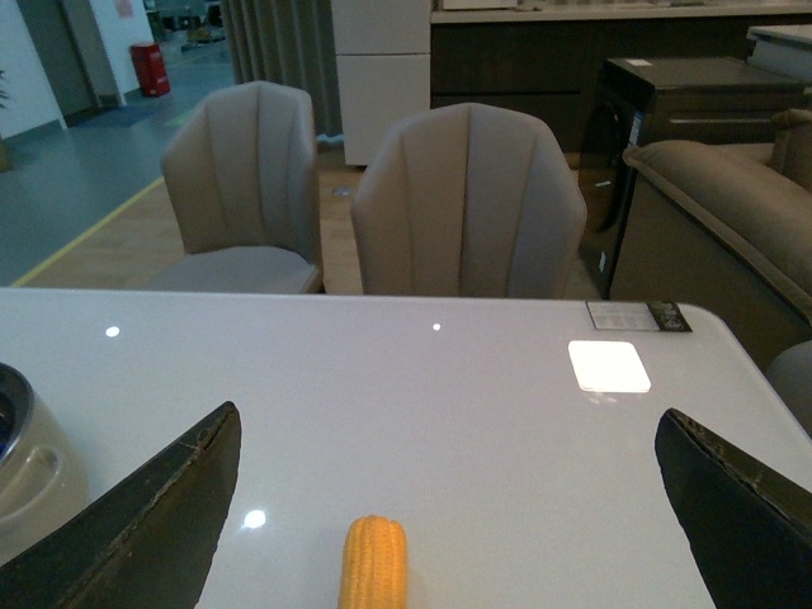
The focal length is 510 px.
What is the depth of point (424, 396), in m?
0.623
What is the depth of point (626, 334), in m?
0.722
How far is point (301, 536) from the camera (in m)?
0.459
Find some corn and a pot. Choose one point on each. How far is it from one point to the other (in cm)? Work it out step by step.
Corn: at (374, 566), depth ≈ 35.2 cm
Pot: at (29, 480), depth ≈ 37.5 cm
Offset in the image plane ≈ 26.5 cm
Depth offset = 37.5 - 35.2 = 2.3 cm
Straight-line distance = sqrt(offset in the image plane^2 + depth offset^2) = sqrt(26.5^2 + 2.3^2) = 26.6 cm
